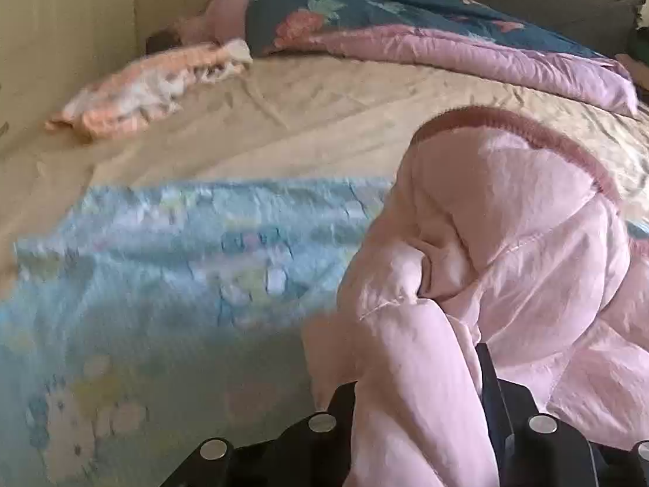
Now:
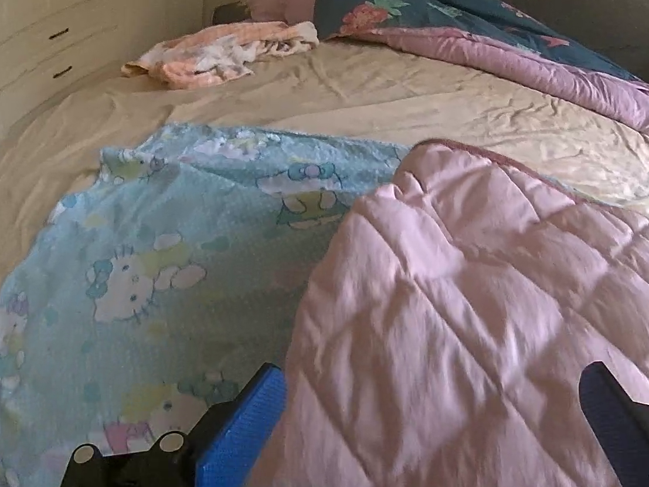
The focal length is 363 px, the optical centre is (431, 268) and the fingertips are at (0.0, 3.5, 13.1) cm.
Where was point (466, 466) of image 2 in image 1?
out of view
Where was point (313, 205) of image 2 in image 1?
[259, 290]
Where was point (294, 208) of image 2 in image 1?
[236, 299]
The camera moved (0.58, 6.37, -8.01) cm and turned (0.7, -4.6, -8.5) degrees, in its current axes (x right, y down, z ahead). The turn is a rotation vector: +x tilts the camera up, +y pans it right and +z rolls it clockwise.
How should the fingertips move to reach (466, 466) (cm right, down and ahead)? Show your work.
In image 1: out of view, so can't triangulate
Estimated depth: about 13.9 cm
Right of the camera: about 1.5 cm
Down from the camera: about 8.5 cm
From the fingertips = (right, down, depth) - fingertips = (1.5, 8.5, 13.9) - (0.0, 3.5, 13.1) = (1.5, 5.0, 0.8) cm
Would the fingertips close on that exact spot? no
